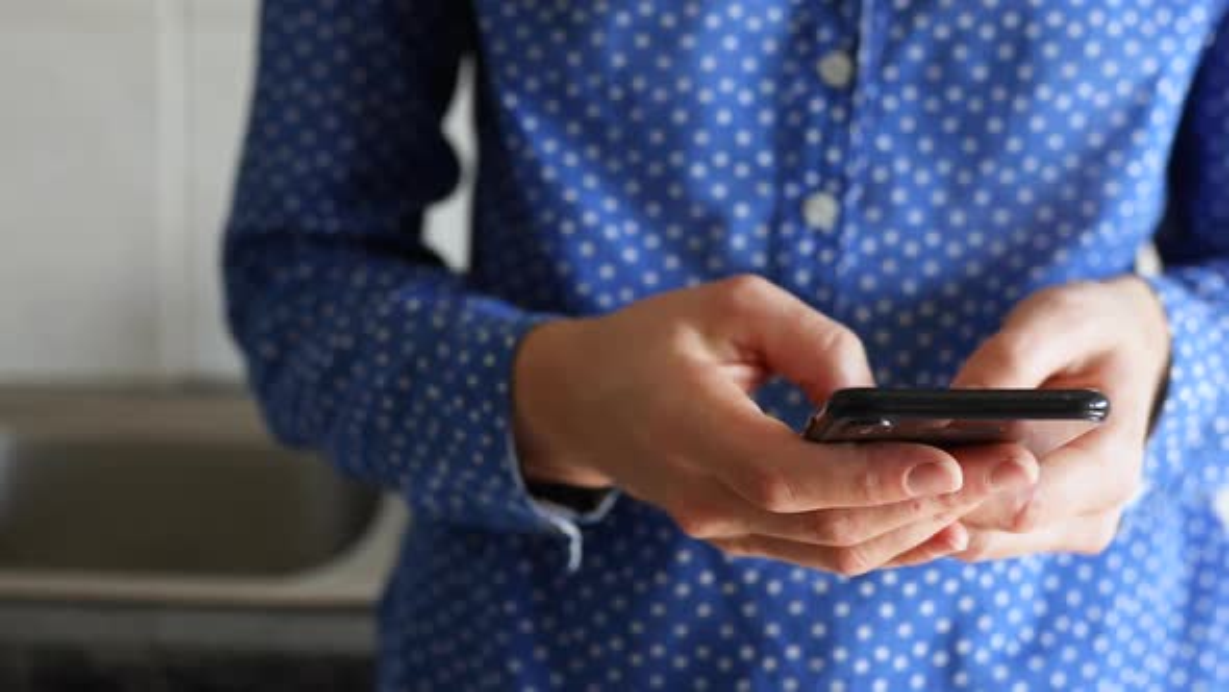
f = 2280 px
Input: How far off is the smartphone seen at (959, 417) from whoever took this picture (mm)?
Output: 649 millimeters
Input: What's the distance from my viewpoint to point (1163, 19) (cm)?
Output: 83.3 centimeters
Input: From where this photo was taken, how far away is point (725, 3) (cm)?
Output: 83.6 centimeters
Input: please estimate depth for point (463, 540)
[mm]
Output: 910 millimeters
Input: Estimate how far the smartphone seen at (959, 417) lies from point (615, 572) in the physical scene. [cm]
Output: 25.0 centimeters
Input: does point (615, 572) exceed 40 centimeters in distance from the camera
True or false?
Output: True
